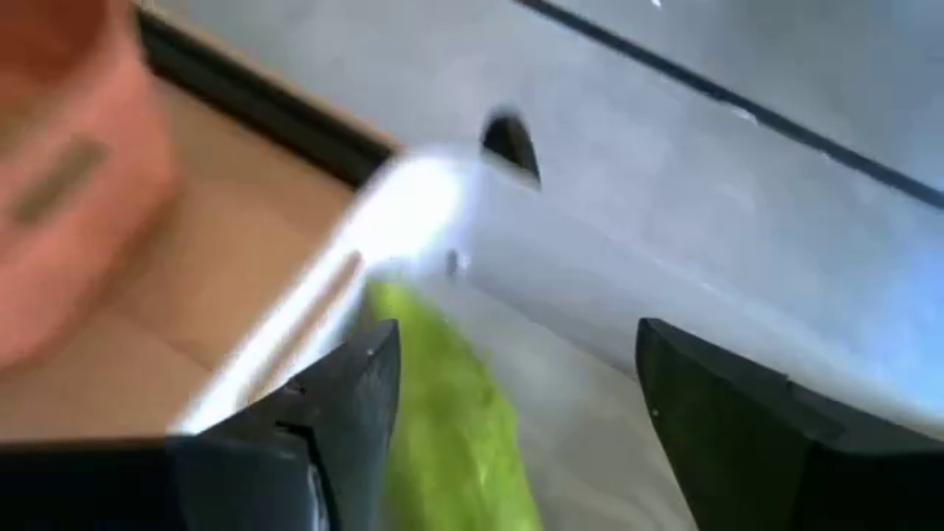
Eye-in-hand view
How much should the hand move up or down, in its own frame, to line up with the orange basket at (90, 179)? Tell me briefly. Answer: Move the gripper 2.7 cm up.
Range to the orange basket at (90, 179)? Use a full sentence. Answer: The camera is separated from the orange basket by 15.6 cm.
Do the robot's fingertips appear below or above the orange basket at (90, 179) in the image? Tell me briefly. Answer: In the image, the robot's fingertips are below the orange basket at (90, 179).
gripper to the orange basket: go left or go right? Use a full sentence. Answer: With the gripper as reference, the orange basket sits to the left.
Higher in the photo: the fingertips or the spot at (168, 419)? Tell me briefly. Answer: In the photo, the fingertips appear higher than the spot at (168, 419).
